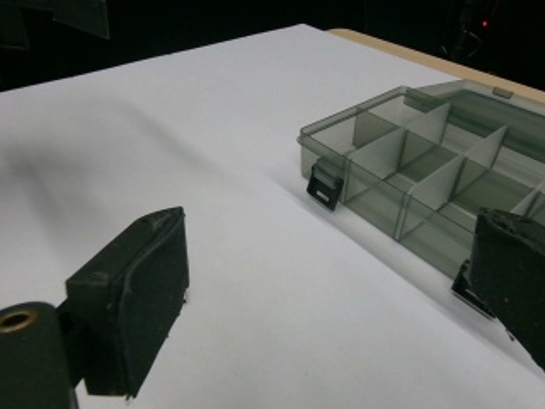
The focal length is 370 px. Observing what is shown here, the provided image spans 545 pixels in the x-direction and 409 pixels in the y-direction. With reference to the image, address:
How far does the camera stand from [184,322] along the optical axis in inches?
7.92

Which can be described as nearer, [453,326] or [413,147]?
[453,326]

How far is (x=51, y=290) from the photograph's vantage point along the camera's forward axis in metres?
0.221

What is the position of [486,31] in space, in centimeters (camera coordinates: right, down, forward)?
(88.5, -71.6, 146.8)

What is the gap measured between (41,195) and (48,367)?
0.281 metres

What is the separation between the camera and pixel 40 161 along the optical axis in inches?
12.76

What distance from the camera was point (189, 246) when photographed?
0.244 metres

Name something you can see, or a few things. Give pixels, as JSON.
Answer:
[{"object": "grey see-through compartment box", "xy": [462, 161]}]

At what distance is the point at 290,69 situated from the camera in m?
0.468

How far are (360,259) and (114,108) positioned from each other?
12.02 inches

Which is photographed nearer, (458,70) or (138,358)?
(138,358)

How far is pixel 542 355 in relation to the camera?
0.222ft

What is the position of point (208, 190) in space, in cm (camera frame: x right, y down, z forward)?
(-4.8, -1.1, 28.7)

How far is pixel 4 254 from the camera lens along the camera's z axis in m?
0.244

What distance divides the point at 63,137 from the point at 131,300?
0.341 metres

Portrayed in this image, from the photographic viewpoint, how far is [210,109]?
38.7 cm

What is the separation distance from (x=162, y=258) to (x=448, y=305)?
18.1 cm

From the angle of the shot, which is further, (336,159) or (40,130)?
(40,130)
